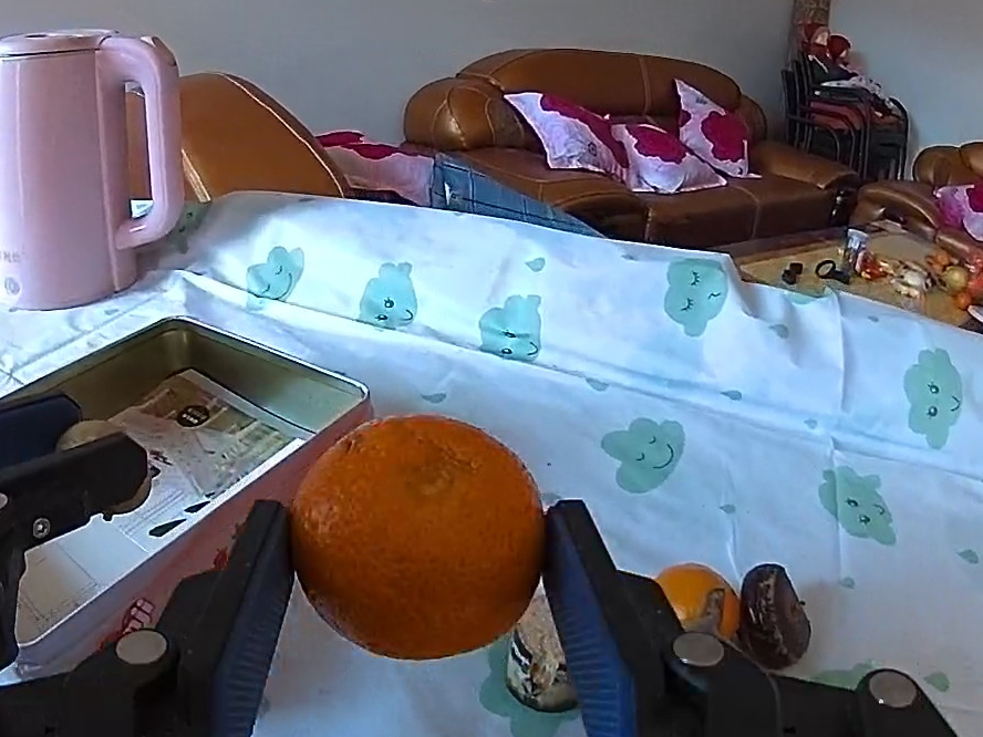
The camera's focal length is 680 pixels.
Question: If the orange at pixel 420,529 and the pink kettle were towed in a line straight toward the camera, would the orange at pixel 420,529 be in front?
Answer: yes

Question: Which way would a fan aimed from the orange at pixel 420,529 at the pink kettle push the air, left or right as seen by the camera?
Answer: left

Question: Which piece, left or right, would the pink kettle land in if the picture were sliced top to bottom at a point between the pink kettle and the orange at pixel 420,529?
Answer: left

Question: With two side-by-side cameras at this spot, which would have the bigger pixel offset between views: the pink kettle or the orange at pixel 420,529?
Answer: the orange

Question: If the pink kettle were set centered on the orange at pixel 420,529, would some of the orange at pixel 420,529 still show around it when seen from above?
Answer: no

Question: Would you advise leaving a bigger empty area for the pink kettle than for the orange at pixel 420,529 on a desk?
Answer: yes

